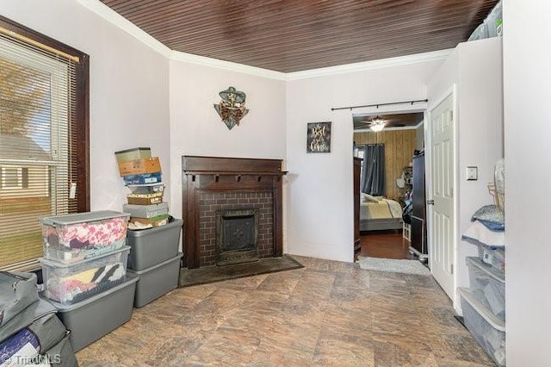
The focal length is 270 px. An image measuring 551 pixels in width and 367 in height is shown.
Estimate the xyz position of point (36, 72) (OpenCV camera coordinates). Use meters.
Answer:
(-1.69, -0.78, 1.93)

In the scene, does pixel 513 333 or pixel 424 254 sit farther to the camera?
pixel 424 254

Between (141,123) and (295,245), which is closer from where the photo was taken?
(141,123)

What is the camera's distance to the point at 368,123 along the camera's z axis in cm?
668

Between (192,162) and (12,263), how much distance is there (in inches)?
75.5

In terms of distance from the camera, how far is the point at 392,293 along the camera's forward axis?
274 cm

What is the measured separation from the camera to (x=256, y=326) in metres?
2.14

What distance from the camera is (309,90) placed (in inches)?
157

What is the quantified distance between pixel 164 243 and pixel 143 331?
756mm

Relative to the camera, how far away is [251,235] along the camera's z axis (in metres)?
3.77

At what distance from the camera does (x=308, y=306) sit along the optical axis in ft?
8.12

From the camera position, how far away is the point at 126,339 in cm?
197

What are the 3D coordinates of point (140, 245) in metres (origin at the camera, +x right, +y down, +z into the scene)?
(-1.15, 0.53, 2.33)

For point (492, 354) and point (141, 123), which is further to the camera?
point (141, 123)

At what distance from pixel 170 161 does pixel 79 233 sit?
1676 mm

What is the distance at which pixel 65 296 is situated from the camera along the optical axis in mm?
1741

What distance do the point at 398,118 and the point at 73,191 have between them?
6.18 m

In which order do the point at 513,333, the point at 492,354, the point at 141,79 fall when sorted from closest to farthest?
the point at 513,333, the point at 492,354, the point at 141,79

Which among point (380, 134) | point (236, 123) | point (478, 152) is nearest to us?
point (478, 152)

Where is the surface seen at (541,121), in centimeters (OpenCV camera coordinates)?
(117, -27, 120)

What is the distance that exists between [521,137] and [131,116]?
305cm

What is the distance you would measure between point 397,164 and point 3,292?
8112 mm

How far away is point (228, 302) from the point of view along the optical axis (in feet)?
8.36
